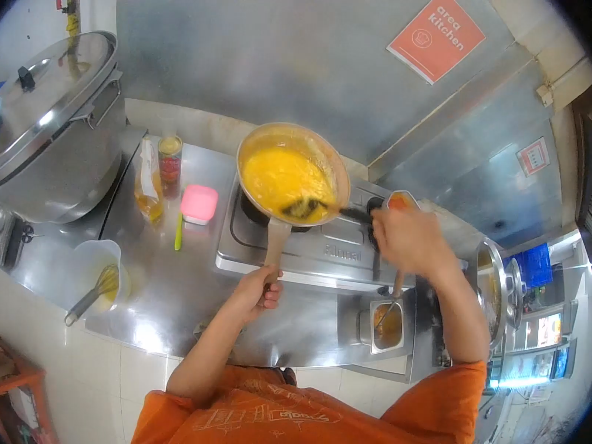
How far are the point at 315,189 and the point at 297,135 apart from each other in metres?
0.178

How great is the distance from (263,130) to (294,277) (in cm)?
42.9

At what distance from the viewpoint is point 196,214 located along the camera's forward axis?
58.8 cm

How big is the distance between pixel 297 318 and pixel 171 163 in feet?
1.952

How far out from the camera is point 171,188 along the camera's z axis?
643 mm

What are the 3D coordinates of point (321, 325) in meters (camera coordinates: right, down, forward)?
(0.089, 0.341, 0.692)

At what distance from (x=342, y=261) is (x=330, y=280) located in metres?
0.067

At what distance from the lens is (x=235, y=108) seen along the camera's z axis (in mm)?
766

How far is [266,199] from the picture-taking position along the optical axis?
0.546 meters

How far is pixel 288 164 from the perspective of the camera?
0.621m

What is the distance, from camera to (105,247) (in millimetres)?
333

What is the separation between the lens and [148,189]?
1.271 feet

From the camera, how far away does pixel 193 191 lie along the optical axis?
60.0 centimetres

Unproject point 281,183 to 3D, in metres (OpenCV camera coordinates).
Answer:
(-0.037, -0.100, 0.586)

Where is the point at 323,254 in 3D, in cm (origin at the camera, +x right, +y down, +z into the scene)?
(8.1, 9.3, 65.1)

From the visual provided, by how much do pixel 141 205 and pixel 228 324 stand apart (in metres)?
0.414

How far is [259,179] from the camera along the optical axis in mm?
566
